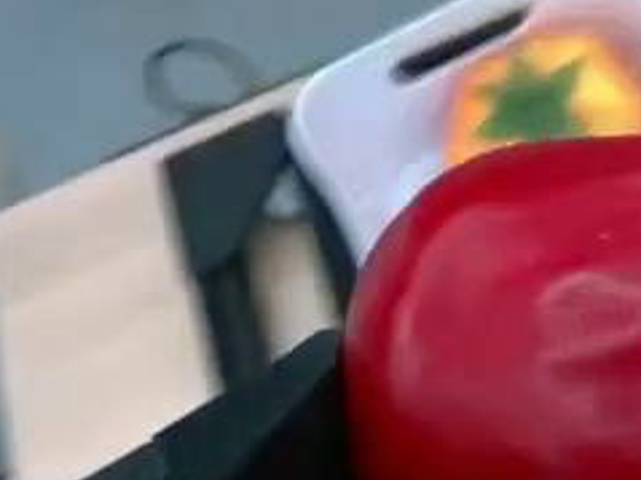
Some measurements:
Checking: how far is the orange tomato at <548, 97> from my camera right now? 11.7 in
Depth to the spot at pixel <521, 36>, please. 12.7 in
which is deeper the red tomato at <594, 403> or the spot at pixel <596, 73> the spot at pixel <596, 73>
